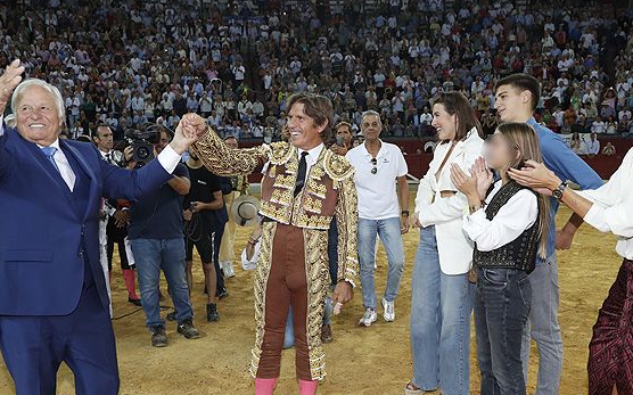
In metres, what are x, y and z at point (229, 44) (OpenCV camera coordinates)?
(-3.28, -5.76, 24.76)

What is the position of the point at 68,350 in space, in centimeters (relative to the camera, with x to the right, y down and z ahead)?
(-118, 73, 308)

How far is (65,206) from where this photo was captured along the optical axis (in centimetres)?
300

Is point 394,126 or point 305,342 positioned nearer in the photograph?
point 305,342

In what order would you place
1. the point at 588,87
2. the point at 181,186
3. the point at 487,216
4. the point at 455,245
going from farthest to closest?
1. the point at 588,87
2. the point at 181,186
3. the point at 455,245
4. the point at 487,216

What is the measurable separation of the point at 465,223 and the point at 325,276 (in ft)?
3.09

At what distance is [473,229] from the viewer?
321cm

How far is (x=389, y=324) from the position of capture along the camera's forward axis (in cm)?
612

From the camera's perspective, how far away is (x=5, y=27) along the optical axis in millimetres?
22279

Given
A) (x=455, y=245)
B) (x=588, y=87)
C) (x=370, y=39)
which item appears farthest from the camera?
(x=370, y=39)

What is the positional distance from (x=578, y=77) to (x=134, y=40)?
1589cm

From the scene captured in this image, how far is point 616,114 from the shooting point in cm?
1955

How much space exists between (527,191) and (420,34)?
23.9 meters

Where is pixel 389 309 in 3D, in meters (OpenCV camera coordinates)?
(0.72, 1.10, 6.24)

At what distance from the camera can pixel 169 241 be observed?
578cm

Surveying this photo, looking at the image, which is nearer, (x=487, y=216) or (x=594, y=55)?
(x=487, y=216)

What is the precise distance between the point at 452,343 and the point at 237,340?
7.67ft

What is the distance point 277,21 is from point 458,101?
2338 cm

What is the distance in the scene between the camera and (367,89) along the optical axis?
74.7 feet

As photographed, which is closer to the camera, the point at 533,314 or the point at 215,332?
the point at 533,314

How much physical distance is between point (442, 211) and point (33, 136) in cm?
231

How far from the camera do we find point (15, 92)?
305 centimetres

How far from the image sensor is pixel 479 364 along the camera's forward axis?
3500mm
